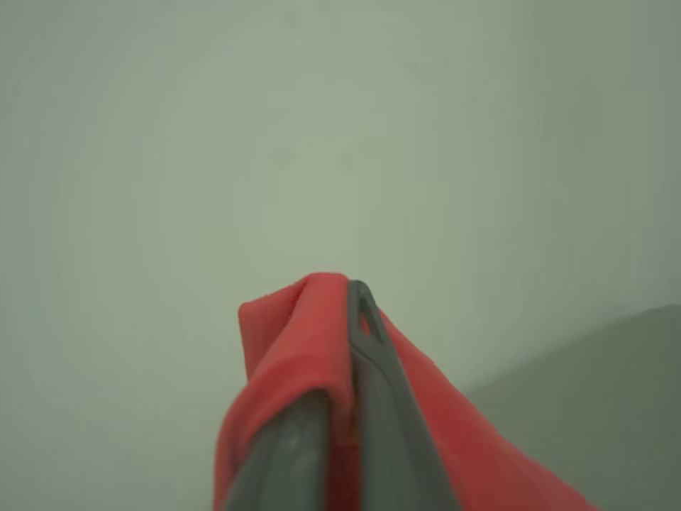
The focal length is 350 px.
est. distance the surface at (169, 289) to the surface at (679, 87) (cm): 103
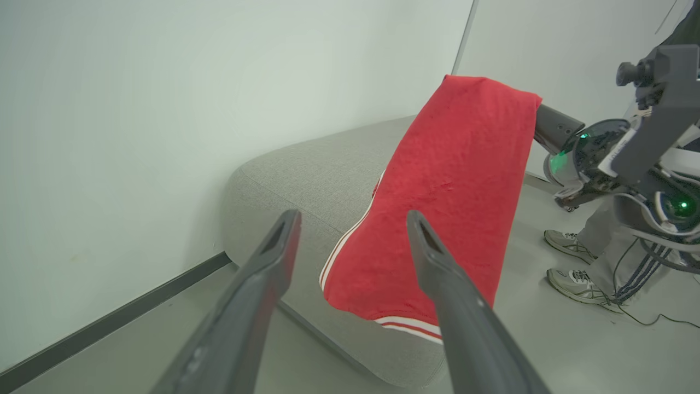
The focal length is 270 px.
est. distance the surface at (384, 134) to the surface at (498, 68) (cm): 114
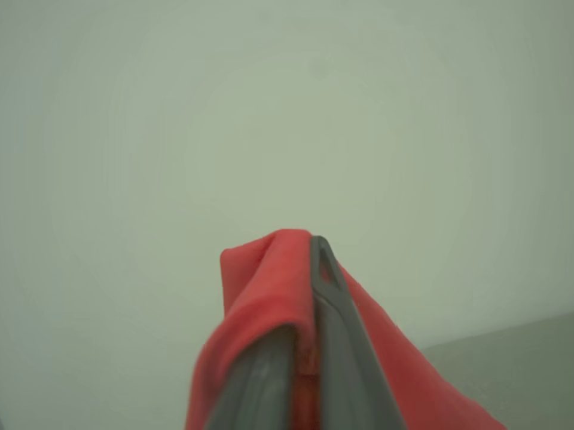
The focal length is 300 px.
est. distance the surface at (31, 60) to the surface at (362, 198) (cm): 67
